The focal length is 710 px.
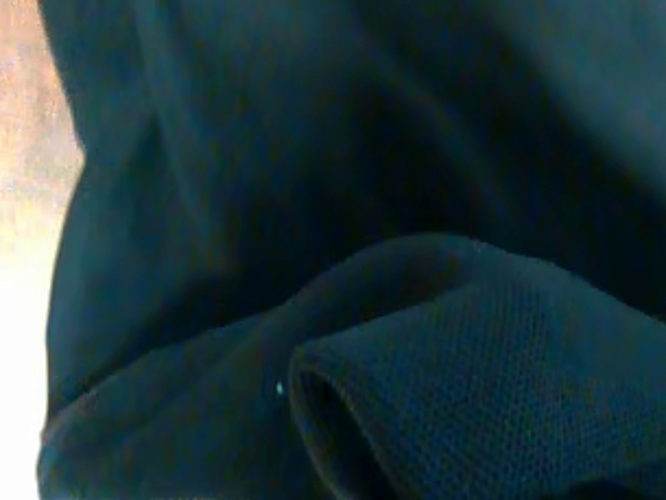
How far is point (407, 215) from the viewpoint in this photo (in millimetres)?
212

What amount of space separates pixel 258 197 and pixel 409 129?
50 millimetres

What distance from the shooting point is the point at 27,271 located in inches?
8.09

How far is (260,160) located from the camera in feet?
0.668

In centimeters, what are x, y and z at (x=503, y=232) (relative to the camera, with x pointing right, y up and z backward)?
(5.3, 0.5, -21.6)

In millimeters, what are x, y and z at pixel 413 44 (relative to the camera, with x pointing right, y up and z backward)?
(25, 64, -216)

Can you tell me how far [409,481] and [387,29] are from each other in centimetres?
16.8

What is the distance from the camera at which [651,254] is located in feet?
0.734

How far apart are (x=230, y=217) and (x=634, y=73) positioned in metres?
0.139

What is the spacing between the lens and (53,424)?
19.7cm

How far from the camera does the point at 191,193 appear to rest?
0.200m

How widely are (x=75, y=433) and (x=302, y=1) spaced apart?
0.131m

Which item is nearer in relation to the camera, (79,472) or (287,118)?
(79,472)

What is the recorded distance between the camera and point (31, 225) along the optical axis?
8.11 inches

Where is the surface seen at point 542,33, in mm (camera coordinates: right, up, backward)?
(68, 70, -219)

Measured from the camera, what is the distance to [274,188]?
0.204 meters

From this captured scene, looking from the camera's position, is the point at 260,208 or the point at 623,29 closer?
the point at 260,208

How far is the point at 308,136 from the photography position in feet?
0.681

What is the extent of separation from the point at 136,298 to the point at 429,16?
4.70 inches

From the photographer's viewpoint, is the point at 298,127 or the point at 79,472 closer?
the point at 79,472

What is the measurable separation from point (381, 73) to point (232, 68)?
0.144 ft
